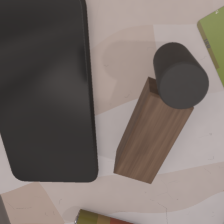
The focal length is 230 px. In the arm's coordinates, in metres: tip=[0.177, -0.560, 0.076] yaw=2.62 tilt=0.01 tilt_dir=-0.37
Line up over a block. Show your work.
Block: pixel (149, 135)
Going straight down, the gripper lands at: (134, 126)
Offset right in the image ≈ 0.009 m
Offset up in the image ≈ -0.005 m
Image right, in the arm's axes = (cos(yaw), sin(yaw)) = (cos(2.62), sin(2.62)) = (-0.867, 0.498)
Image up, in the arm's axes = (-sin(yaw), cos(yaw)) = (-0.498, -0.867)
Move = offset right × image right + offset up × image up = 0.009 × (-0.867, 0.498) + (-0.005) × (-0.498, -0.867) = (-0.005, 0.009) m
New position = tip + move = (0.177, -0.560) + (-0.005, 0.009) = (0.172, -0.551) m
Distance to move = √((-0.005)² + 0.009²) = 0.010 m
Already lined up (within 0.02 m)? 0.010 < 0.02, so yes
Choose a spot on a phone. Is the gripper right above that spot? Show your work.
Phone: pixel (38, 84)
Going straight down, the gripper lands at: (134, 126)
Offset right in the image ≈ -0.065 m
Offset up in the image ≈ 0.019 m
Image right, in the arm's axes = (cos(yaw), sin(yaw)) = (cos(2.62), sin(2.62)) = (-0.867, 0.498)
Image up, in the arm's axes = (-sin(yaw), cos(yaw)) = (-0.498, -0.867)
Move = offset right × image right + offset up × image up = -0.065 × (-0.867, 0.498) + 0.019 × (-0.498, -0.867) = (0.047, -0.049) m
New position = tip + move = (0.177, -0.560) + (0.047, -0.049) = (0.224, -0.609) m
Distance to move = √(0.047² + (-0.049)²) = 0.068 m
Lined up (within 0.02 m)? 0.068 ≥ 0.02, so no
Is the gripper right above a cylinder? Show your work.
Cylinder: pixel (179, 76)
Going straight down, the gripper lands at: (134, 126)
Offset right in the image ≈ 0.020 m
Offset up in the image ≈ 0.041 m
Image right, in the arm's axes = (cos(yaw), sin(yaw)) = (cos(2.62), sin(2.62)) = (-0.867, 0.498)
Image up, in the arm's axes = (-sin(yaw), cos(yaw)) = (-0.498, -0.867)
Move = offset right × image right + offset up × image up = 0.020 × (-0.867, 0.498) + 0.041 × (-0.498, -0.867) = (-0.038, -0.026) m
New position = tip + move = (0.177, -0.560) + (-0.038, -0.026) = (0.139, -0.586) m
Distance to move = √((-0.038)² + (-0.026)²) = 0.046 m
Lined up (within 0.02 m)? 0.046 ≥ 0.02, so no
